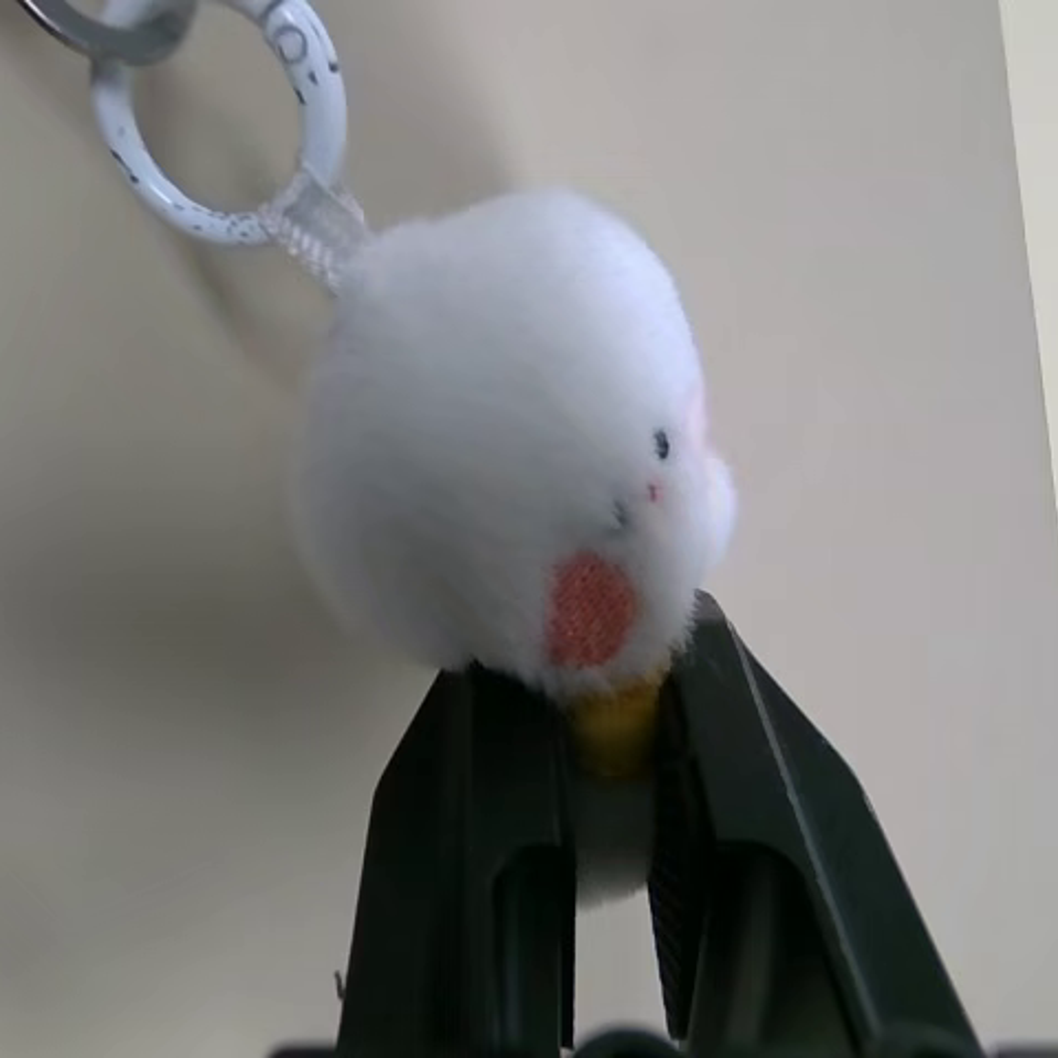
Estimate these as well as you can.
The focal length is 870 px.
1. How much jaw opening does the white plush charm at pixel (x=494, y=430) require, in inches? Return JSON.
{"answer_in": 1.4}
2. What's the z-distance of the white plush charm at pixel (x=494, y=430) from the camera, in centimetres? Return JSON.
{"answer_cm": 6.5}
